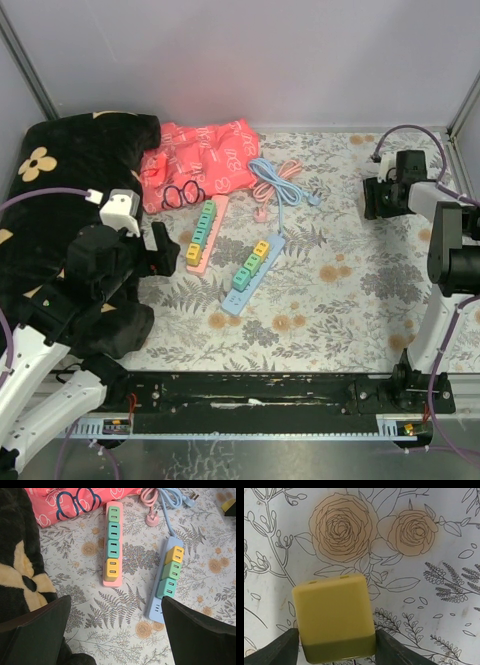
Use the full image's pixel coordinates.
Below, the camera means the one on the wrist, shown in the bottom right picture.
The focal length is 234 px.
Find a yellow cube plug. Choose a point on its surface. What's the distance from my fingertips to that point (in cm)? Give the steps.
Where the fingertips would meet: pixel (335, 633), depth ≈ 14.9 cm
Yellow cube plug: pixel (332, 618), depth ≈ 13.0 cm
Ahead = object depth − fingertip depth = 13.0 − 14.9 = -1.9 cm
Right of the fingertips ≈ -0.1 cm
Down from the fingertips ≈ -1.1 cm
Distance = √(ahead² + right² + down²) = √((-1.9)² + (-0.1)² + (-1.1)²) = 2.2 cm
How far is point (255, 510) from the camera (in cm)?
13.5
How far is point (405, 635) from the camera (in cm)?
15.1
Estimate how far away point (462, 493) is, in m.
0.13
